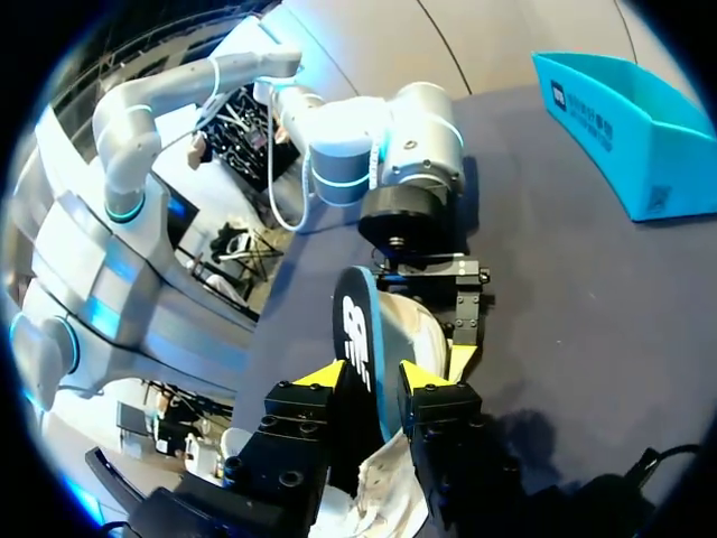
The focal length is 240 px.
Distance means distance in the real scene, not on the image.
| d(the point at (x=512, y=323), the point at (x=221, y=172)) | 3352 millimetres |
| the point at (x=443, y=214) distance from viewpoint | 173 millimetres |
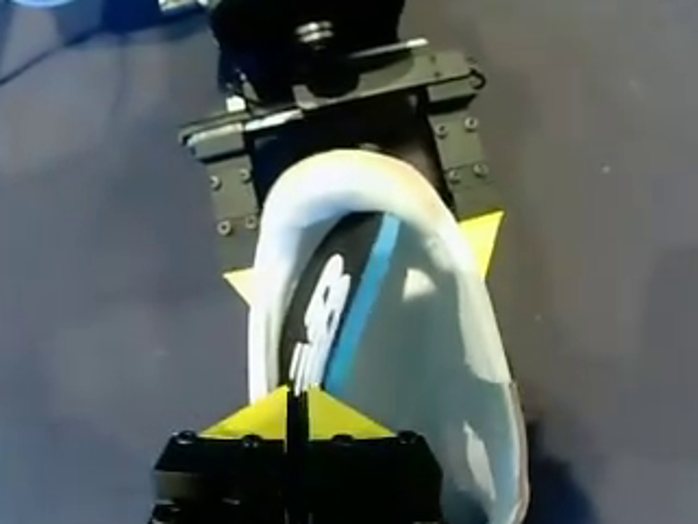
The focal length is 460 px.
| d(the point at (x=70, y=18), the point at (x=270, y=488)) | 393 millimetres |
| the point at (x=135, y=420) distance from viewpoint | 245 millimetres |
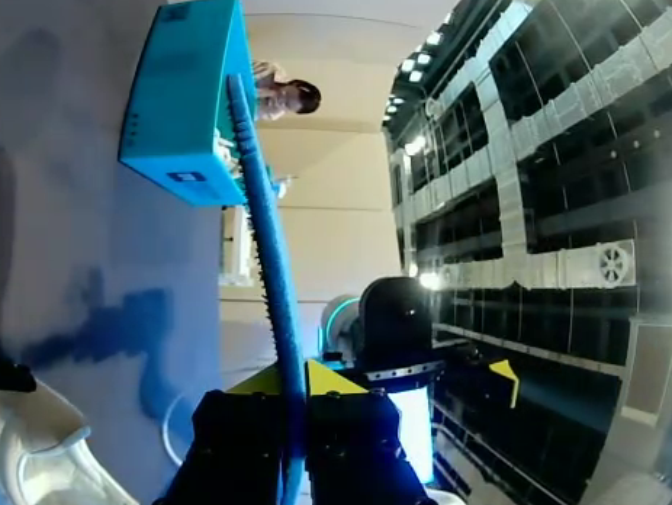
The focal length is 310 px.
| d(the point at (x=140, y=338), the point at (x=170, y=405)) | 202 millimetres |
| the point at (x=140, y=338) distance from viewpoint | 398 millimetres |
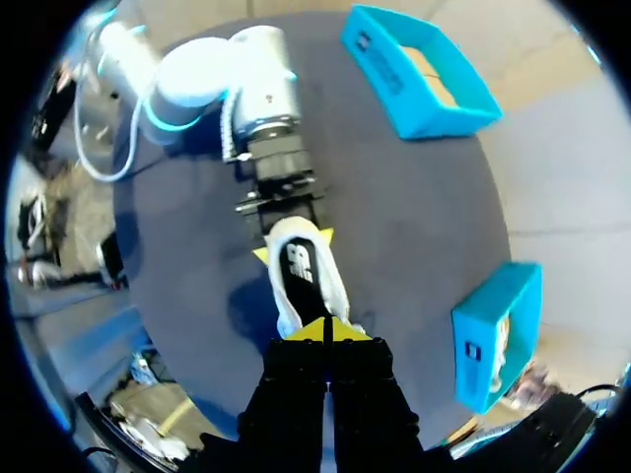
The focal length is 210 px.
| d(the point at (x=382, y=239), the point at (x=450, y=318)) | 275 millimetres |
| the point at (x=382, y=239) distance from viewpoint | 377 millimetres |
